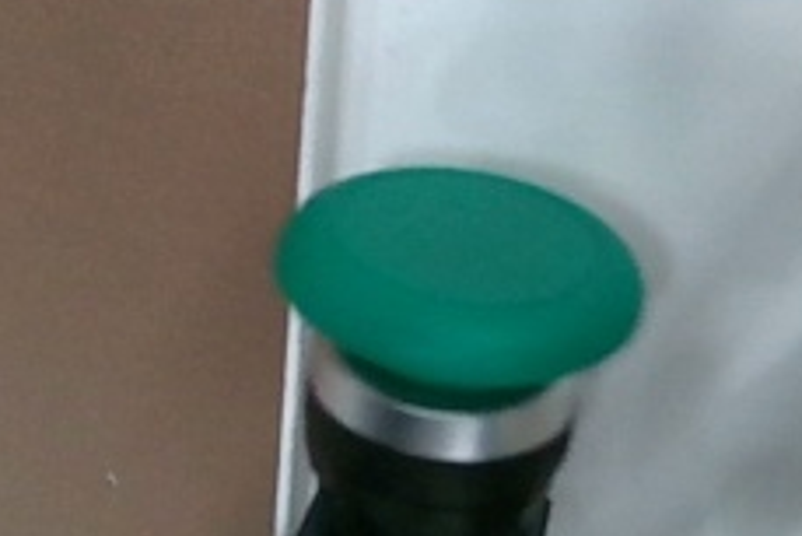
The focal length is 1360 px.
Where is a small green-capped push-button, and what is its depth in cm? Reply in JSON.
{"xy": [464, 285], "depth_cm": 14.0}
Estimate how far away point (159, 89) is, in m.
0.25
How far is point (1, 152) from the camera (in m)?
0.26
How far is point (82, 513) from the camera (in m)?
0.29
